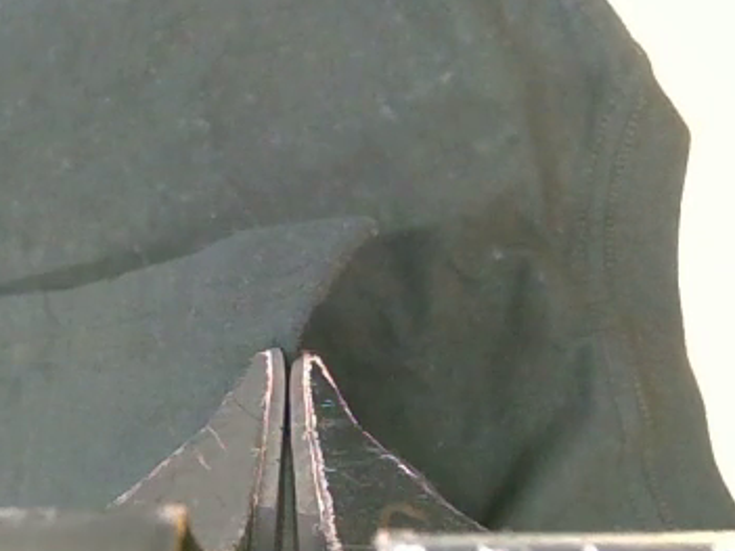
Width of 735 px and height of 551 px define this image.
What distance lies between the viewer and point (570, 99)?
0.799 feet

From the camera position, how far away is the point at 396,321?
0.257 m

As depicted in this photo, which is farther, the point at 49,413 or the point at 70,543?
the point at 49,413

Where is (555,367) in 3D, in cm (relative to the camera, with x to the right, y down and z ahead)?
(5.7, 2.8, 25.5)

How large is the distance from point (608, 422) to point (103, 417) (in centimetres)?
16.0

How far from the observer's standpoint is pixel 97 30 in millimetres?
254

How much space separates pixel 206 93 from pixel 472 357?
0.116 meters

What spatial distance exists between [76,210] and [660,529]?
0.209 m

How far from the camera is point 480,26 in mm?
243

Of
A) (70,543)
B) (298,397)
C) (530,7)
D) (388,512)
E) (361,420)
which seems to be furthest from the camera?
(361,420)

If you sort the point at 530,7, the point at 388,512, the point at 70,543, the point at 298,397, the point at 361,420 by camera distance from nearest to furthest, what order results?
the point at 70,543, the point at 388,512, the point at 298,397, the point at 530,7, the point at 361,420

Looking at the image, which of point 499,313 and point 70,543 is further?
point 499,313

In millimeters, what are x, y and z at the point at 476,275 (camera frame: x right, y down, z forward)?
(32, 0, 253)

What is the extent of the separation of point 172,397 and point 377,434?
0.067 m

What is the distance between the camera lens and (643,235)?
0.247m

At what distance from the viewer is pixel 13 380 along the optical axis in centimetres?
27.3

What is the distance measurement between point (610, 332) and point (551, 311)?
0.018 meters

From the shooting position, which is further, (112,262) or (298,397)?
(112,262)

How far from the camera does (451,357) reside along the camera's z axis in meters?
0.258

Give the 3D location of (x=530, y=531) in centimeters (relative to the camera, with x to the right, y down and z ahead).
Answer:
(5.0, 7.9, 25.9)

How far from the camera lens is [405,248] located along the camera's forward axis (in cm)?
25.3

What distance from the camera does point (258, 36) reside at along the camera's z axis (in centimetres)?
24.9
